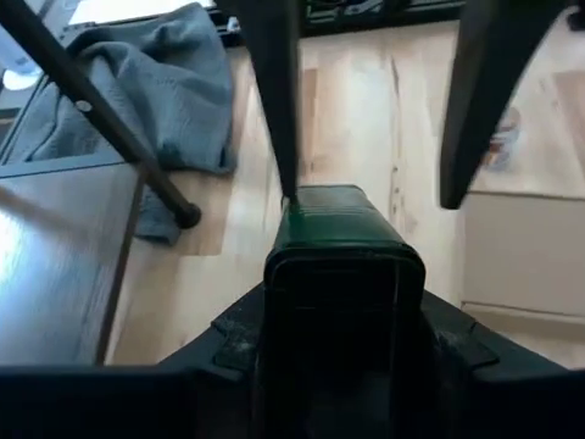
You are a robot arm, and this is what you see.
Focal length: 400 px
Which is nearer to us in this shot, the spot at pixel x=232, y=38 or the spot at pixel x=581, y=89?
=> spot at pixel x=581, y=89
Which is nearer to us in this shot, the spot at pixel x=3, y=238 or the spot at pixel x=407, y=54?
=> spot at pixel x=3, y=238
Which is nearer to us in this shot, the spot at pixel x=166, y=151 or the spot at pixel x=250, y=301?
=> spot at pixel x=250, y=301
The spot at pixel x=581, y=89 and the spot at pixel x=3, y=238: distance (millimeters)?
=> 588
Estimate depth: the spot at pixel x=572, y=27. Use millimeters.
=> 466
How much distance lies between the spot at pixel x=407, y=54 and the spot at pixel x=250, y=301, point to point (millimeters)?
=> 503
